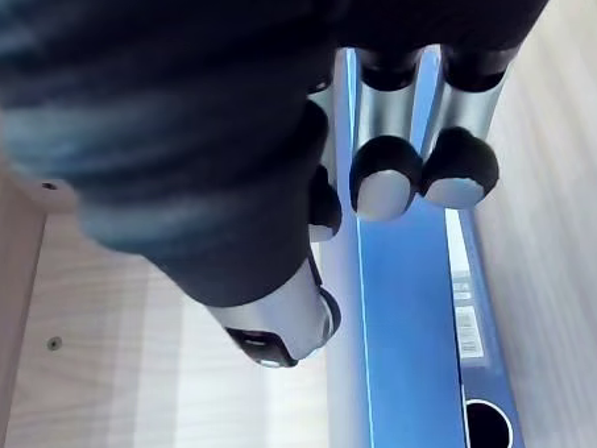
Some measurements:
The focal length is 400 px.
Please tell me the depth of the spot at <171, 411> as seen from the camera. 36.9 cm
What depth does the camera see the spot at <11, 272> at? 40.1 cm
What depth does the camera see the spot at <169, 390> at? 37.7 cm
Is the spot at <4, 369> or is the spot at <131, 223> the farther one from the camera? the spot at <4, 369>
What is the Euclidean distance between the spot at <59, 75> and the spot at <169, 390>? 38.4 cm
